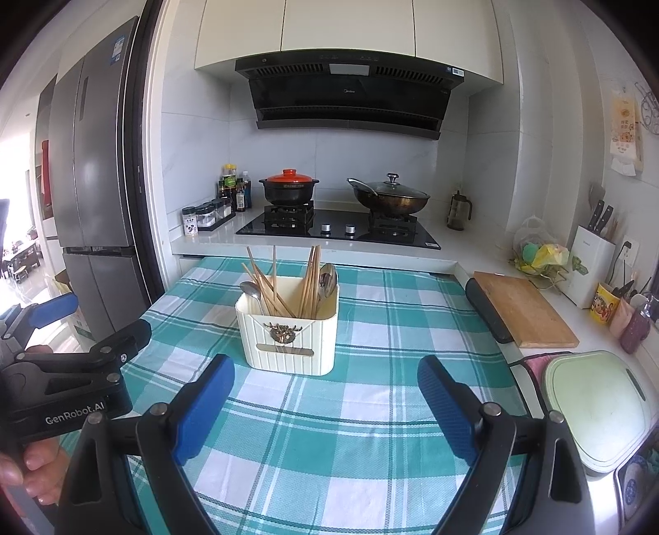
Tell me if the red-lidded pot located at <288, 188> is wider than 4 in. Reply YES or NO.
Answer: YES.
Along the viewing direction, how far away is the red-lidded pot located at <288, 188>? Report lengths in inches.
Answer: 37.0 in.
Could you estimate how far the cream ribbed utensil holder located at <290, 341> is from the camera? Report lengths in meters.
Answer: 0.386 m.
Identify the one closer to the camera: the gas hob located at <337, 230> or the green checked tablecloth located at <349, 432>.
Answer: The green checked tablecloth.
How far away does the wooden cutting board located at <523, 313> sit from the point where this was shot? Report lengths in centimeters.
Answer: 45.9 cm.
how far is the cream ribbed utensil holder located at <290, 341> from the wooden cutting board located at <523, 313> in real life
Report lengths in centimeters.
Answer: 52.9 cm.
